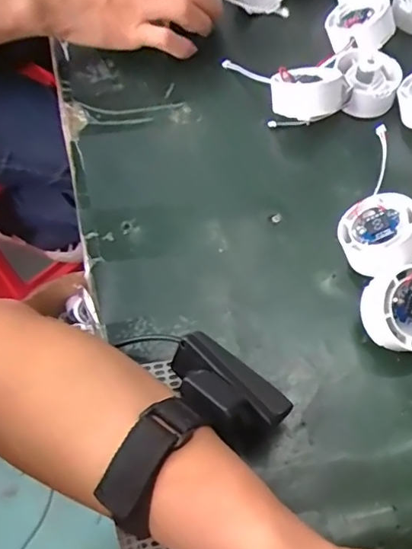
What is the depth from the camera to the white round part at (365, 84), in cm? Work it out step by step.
Edges: (369, 51), (369, 119)
Physical size parallel to the image plane: about 5.7 cm
Size in the image = 119 - 51 = 68 px
Focal length: about 520 px
Depth = focal length * physical size / size in the image = 520 * 5.7 / 68 = 43.6 cm
